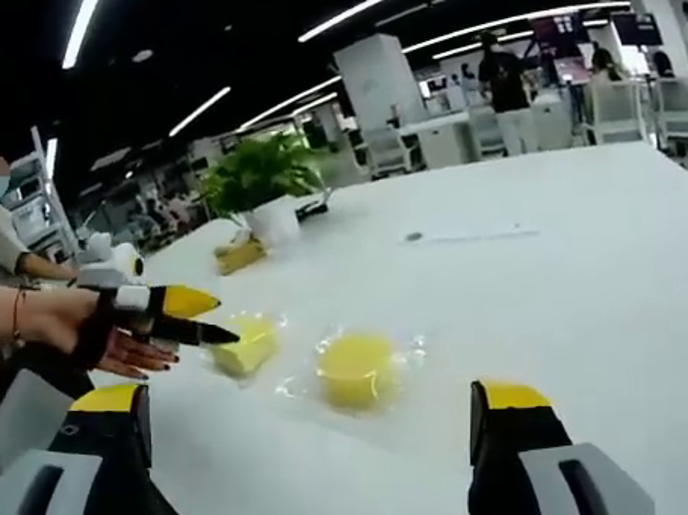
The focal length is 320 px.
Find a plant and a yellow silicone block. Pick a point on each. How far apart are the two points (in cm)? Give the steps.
Plant: pixel (265, 169), depth ≈ 85.9 cm
Yellow silicone block: pixel (356, 369), depth ≈ 29.1 cm
Difference in the image plane ≈ 37.1 cm
Depth difference = 85.9 − 29.1 = 56.8 cm
Total distance = √(difference in the image plane² + depth difference²) = √(37.1² + 56.8²) = 67.8 cm
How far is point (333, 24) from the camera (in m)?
3.638
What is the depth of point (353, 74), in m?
4.920
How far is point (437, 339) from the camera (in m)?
0.334
